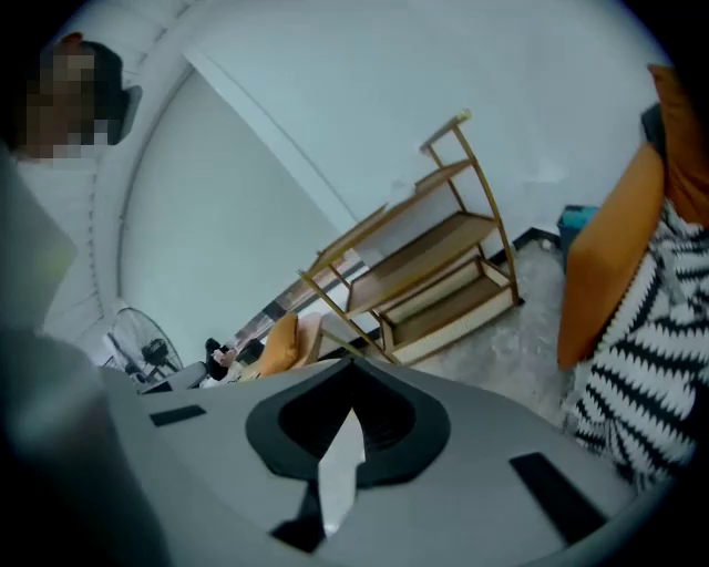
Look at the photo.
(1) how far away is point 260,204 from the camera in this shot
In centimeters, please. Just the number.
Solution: 87.5
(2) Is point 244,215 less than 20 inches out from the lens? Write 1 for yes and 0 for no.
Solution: 0
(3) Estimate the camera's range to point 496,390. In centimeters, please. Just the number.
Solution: 43.2
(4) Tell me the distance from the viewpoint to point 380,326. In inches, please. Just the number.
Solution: 34.7
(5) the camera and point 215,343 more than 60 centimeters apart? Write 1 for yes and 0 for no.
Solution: 1
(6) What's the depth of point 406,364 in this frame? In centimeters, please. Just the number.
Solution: 74.2
